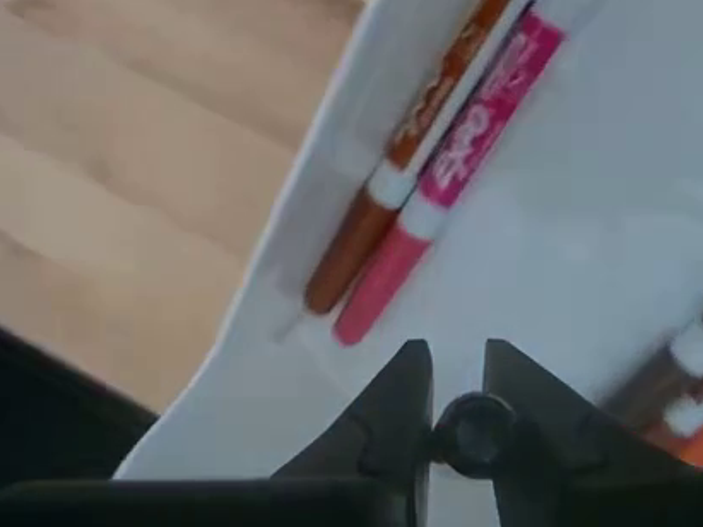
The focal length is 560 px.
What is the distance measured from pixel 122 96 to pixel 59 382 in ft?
0.55

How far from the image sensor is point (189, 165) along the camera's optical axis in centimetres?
19.4

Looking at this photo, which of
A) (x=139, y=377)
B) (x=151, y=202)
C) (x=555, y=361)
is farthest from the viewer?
(x=139, y=377)

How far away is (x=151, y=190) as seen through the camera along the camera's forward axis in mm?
206

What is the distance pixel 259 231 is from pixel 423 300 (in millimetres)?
62

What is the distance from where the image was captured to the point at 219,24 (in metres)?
0.16

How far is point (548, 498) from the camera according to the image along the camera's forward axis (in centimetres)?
6.6

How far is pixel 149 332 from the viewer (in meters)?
0.24

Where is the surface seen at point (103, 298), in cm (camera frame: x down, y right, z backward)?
(1.5, -10.4, -24.5)

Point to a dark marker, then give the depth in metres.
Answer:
(471, 433), 0.081 metres

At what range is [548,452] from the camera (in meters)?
0.07

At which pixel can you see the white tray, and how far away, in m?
[681, 130], 0.128 m

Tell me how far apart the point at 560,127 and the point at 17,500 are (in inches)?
5.37

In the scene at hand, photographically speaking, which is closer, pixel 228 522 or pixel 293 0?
pixel 228 522

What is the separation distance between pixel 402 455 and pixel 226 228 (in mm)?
151

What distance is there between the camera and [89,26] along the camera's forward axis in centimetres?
18.2

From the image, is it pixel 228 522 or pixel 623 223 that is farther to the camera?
pixel 623 223

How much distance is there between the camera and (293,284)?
7.26 inches

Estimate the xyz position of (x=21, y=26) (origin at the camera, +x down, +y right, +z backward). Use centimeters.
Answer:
(-7.8, -10.7, -19.2)
